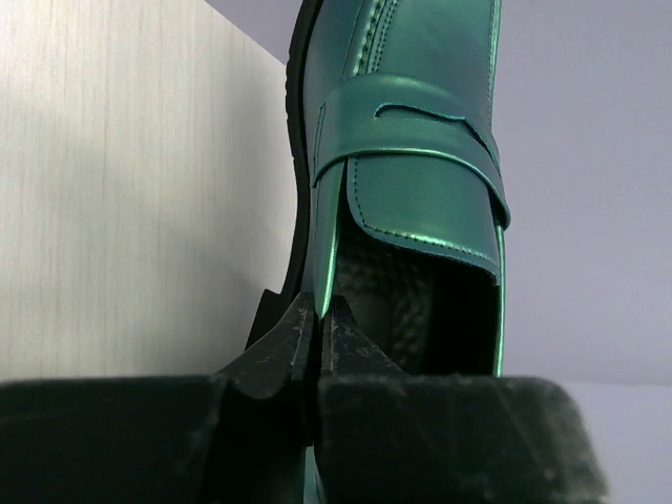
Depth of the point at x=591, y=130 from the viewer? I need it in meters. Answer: around 0.346 m
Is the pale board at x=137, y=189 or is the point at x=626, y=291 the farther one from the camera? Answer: the point at x=626, y=291
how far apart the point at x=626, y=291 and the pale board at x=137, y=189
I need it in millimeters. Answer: around 565 mm
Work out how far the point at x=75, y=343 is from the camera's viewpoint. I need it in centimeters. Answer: around 13.7 cm
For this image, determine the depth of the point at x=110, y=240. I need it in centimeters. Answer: around 15.2 cm
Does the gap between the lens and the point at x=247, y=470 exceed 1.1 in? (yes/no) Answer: yes
